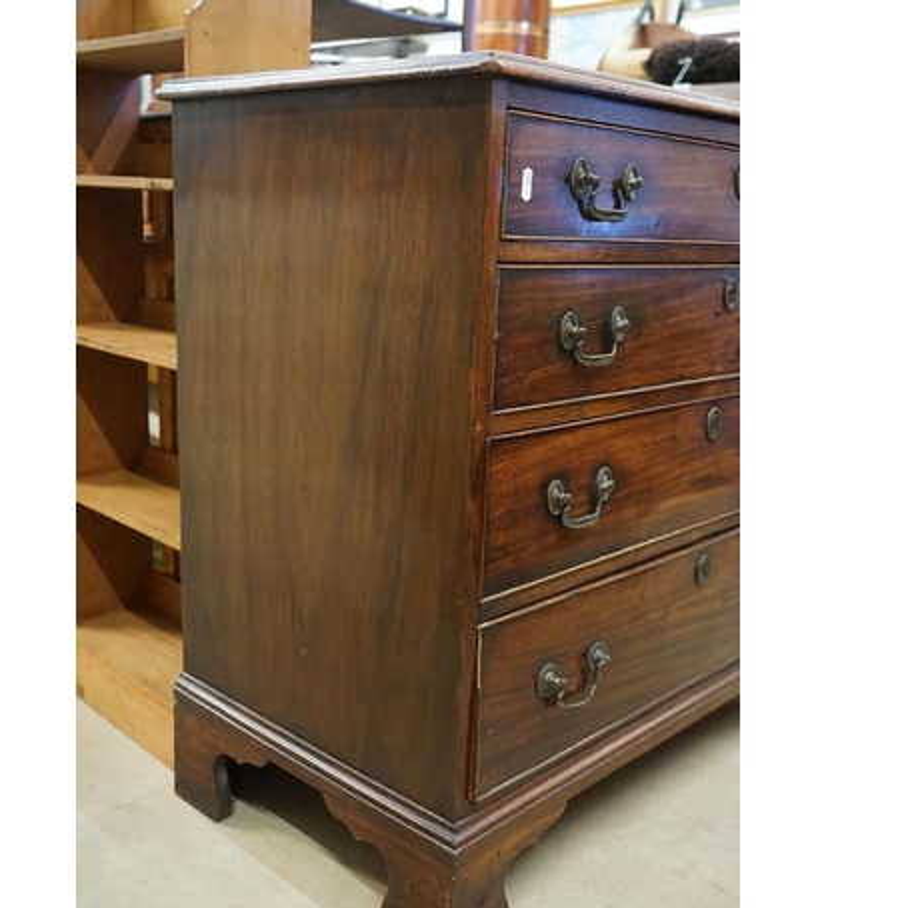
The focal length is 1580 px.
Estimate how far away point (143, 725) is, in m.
1.85
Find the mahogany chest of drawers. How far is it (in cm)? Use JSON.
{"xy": [457, 453], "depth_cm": 141.2}
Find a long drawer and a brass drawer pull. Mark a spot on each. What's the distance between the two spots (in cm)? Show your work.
Long drawer: pixel (625, 651), depth ~ 164.1 cm
Brass drawer pull: pixel (561, 683), depth ~ 153.6 cm
Difference in the image plane ~ 8.0 cm
Depth difference = 164.1 - 153.6 = 10.5 cm
Straight-line distance = sqrt(difference in the image plane**2 + depth difference**2) = sqrt(8.0**2 + 10.5**2) = 13.2 cm
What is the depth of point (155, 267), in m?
1.99
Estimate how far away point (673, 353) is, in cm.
160.3
